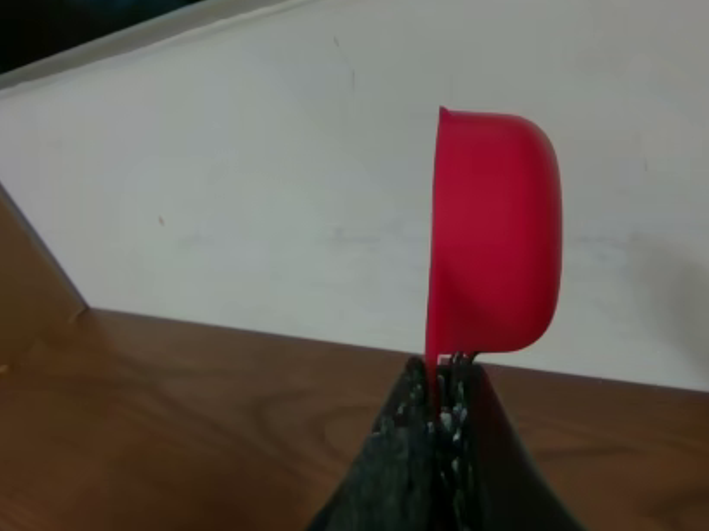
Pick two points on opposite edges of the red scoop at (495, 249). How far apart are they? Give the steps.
Real size ≈ 4.3 cm
Endpoints: (491, 351), (502, 114)
Size in pixels = √((502 - 491)² + (351 - 114)²) = 237 px
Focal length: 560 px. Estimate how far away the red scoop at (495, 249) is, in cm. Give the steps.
Distance from the camera = focal length × real size / size in pixels = 560 × 4.3 / 237 = 10.2 cm
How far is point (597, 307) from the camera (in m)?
0.445
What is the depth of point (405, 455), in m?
0.071
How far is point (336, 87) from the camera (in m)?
0.443
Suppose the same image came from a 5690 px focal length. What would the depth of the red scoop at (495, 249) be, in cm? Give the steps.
Distance from the camera = focal length × real size / size in pixels = 5690 × 4.3 / 237 = 103.2 cm
